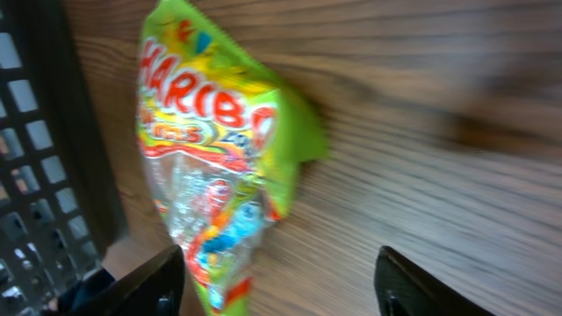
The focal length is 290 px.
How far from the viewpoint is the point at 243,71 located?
0.144 metres

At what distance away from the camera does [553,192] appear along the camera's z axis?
0.323 ft

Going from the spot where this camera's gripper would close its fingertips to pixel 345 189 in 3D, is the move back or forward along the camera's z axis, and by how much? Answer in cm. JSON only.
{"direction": "forward", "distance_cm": 5.4}

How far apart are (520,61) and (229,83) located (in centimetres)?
10.8

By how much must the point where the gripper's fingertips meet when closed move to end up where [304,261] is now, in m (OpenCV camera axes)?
(0.017, 0.035, 0.094)

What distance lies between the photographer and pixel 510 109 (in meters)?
0.097

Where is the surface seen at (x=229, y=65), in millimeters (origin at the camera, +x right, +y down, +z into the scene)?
(-25, -47, 146)

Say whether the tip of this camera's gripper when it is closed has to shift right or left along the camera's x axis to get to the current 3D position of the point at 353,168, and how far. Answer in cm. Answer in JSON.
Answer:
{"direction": "right", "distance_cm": 3.8}

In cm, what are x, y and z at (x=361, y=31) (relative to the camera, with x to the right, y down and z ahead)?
(3.4, -5.2, 11.6)

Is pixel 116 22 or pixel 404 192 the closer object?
pixel 404 192

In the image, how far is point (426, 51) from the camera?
0.105m

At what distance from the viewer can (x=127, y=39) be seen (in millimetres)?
216

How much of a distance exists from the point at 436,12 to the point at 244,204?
0.123 meters

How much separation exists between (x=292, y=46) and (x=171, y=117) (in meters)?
0.070

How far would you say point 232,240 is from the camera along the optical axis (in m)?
0.161

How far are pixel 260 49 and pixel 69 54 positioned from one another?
9.15 inches

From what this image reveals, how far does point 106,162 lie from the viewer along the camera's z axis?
1.071 feet

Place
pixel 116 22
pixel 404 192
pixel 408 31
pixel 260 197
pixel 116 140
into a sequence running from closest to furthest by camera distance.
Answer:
1. pixel 408 31
2. pixel 404 192
3. pixel 260 197
4. pixel 116 22
5. pixel 116 140

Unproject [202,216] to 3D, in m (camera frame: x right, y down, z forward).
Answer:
(-0.046, 0.036, 0.173)

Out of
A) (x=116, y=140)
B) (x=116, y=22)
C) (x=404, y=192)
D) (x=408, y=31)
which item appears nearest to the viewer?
(x=408, y=31)

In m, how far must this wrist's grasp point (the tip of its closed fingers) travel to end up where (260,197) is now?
0.063

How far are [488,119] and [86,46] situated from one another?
1.014 ft

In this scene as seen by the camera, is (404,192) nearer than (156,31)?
Yes

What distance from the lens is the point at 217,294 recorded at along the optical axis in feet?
0.528

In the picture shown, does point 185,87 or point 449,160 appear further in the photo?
point 185,87

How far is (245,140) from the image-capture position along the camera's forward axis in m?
0.132

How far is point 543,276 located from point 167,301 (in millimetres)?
138
